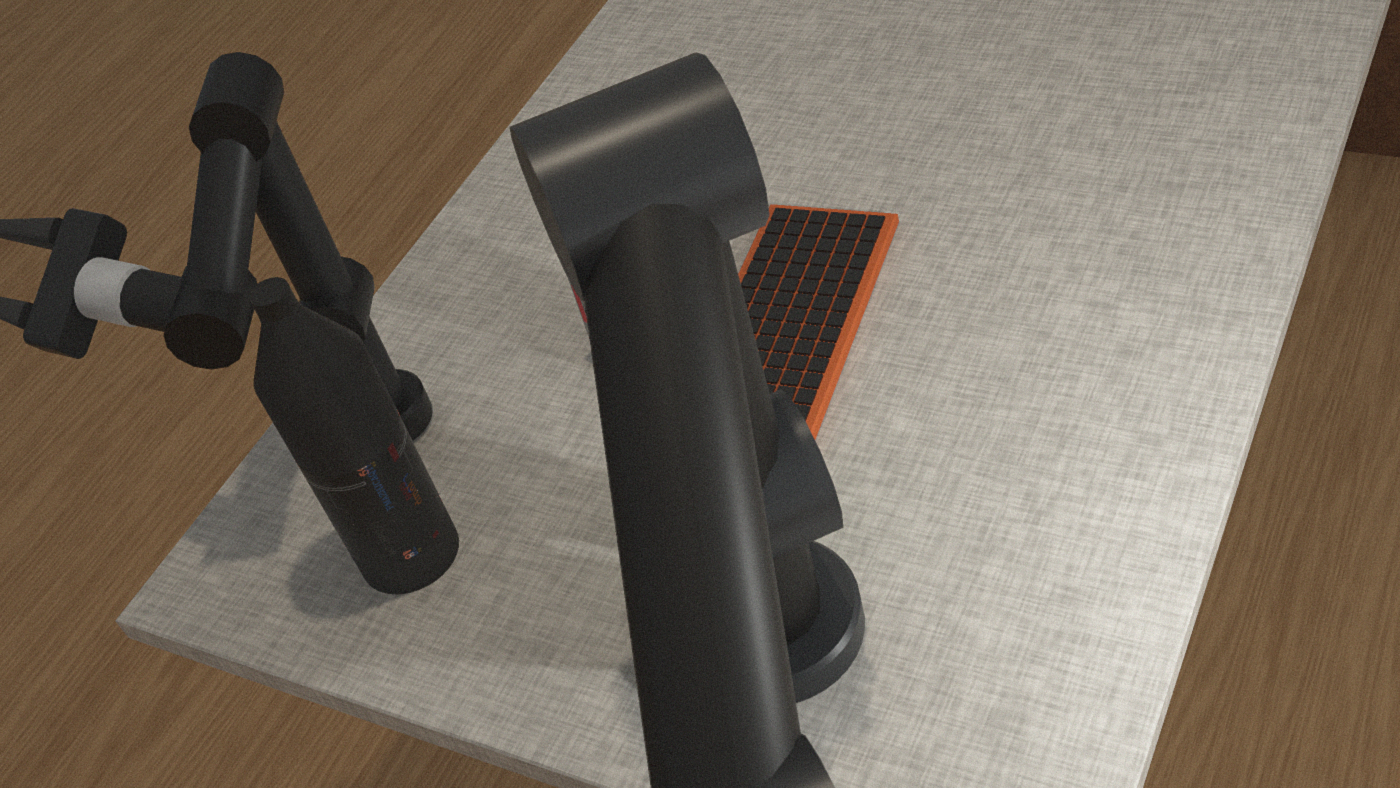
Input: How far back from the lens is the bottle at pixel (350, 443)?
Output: 121 cm
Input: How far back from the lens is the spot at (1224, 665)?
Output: 208 cm
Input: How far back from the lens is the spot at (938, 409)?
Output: 136 cm
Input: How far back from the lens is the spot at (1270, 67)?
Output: 158 cm
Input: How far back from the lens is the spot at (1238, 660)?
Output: 208 cm
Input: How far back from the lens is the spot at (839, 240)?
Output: 151 cm
